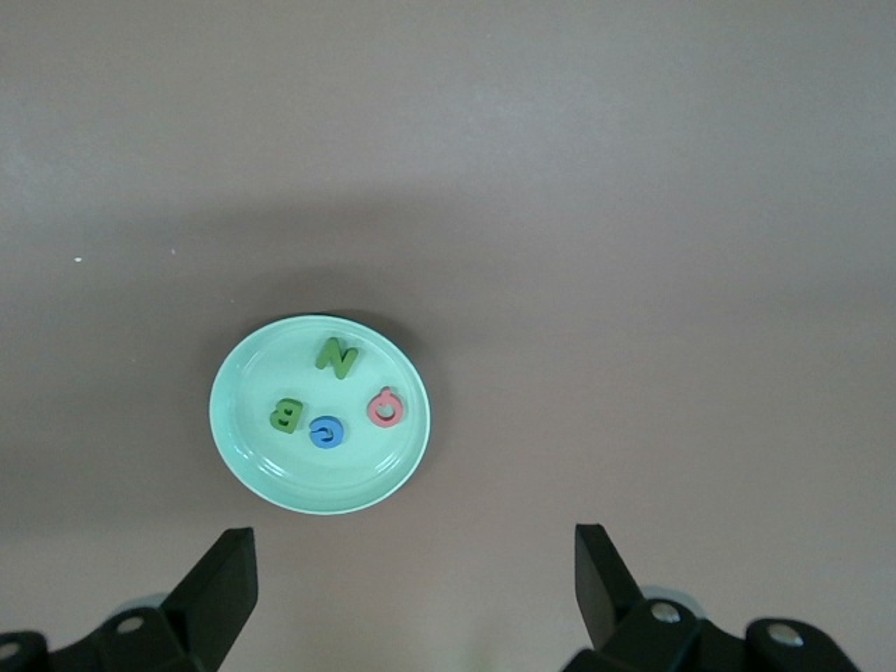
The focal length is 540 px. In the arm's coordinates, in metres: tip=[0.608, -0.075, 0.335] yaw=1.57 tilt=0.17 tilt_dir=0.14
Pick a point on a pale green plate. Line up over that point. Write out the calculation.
Pale green plate: pixel (238, 419)
Spot straight below the gripper: (425, 298)
Gap right in the image: about -0.177 m
Gap up in the image: about -0.109 m
Image right, in the arm's axes = (cos(yaw), sin(yaw)) = (cos(1.57), sin(1.57)) = (0.001, 1.000)
Image up, in the arm's axes = (-sin(yaw), cos(yaw)) = (-1.000, 0.001)
Move = gap right * image right + gap up * image up = -0.177 * (0.001, 1.000) + (-0.109) * (-1.000, 0.001) = (0.109, -0.177) m
New position = tip + move = (0.608, -0.075) + (0.109, -0.177) = (0.717, -0.252) m
Distance to move = sqrt(0.109^2 + (-0.177)^2) = 0.208 m
Lined up before moving (within 0.02 m)? 0.208 >= 0.02, so no
